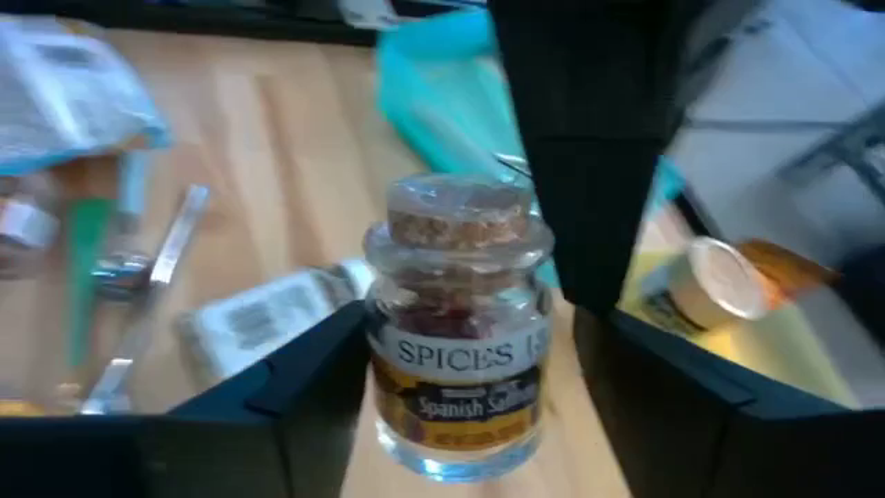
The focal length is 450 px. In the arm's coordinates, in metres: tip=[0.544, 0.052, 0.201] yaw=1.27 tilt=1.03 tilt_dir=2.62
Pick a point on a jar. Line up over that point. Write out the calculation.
Jar: pixel (459, 246)
Where the gripper would land: (484, 323)
Offset right in the image ≈ -0.016 m
Offset up in the image ≈ 0.000 m
Image right, in the arm's axes = (cos(yaw), sin(yaw)) = (cos(1.27), sin(1.27)) = (0.296, 0.955)
Image up, in the arm's axes = (-sin(yaw), cos(yaw)) = (-0.955, 0.296)
Move = offset right × image right + offset up × image up = -0.016 × (0.296, 0.955) + 0.000 × (-0.955, 0.296) = (-0.005, -0.015) m
Goal = tip + move = (0.544, 0.052) + (-0.005, -0.015) = (0.539, 0.037) m
Distance to move = √((-0.005)² + (-0.015)²) = 0.016 m
Lined up to begin with (within 0.02 m)? 0.016 < 0.02, so yes
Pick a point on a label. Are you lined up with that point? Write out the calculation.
Label: pixel (459, 385)
Where the gripper would land: (484, 323)
Offset right in the image ≈ -0.011 m
Offset up in the image ≈ -0.020 m
Image right, in the arm's axes = (cos(yaw), sin(yaw)) = (cos(1.27), sin(1.27)) = (0.296, 0.955)
Image up, in the arm's axes = (-sin(yaw), cos(yaw)) = (-0.955, 0.296)
Move = offset right × image right + offset up × image up = -0.011 × (0.296, 0.955) + (-0.020) × (-0.955, 0.296) = (0.016, -0.016) m
Goal = tip + move = (0.544, 0.052) + (0.016, -0.016) = (0.560, 0.036) m
Distance to move = √(0.016² + (-0.016)²) = 0.023 m
Lined up (within 0.02 m)? 0.023 ≥ 0.02, so no
